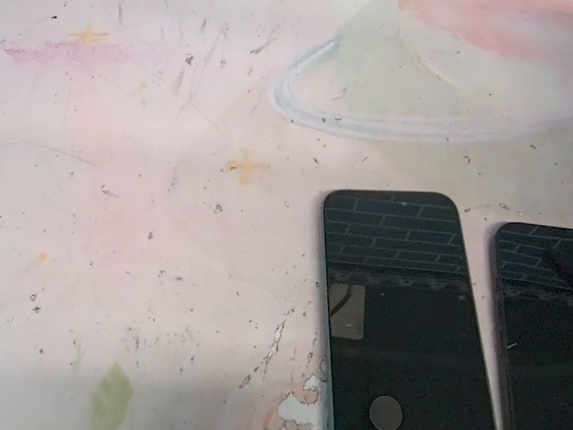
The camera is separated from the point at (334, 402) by 201 millimetres.
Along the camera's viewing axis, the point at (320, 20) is 348 millimetres out.
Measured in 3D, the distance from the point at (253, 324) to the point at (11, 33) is 241 millimetres.
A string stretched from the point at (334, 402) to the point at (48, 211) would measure 172 millimetres.
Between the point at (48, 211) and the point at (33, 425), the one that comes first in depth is the point at (33, 425).
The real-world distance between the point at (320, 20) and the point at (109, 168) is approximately 173 millimetres.
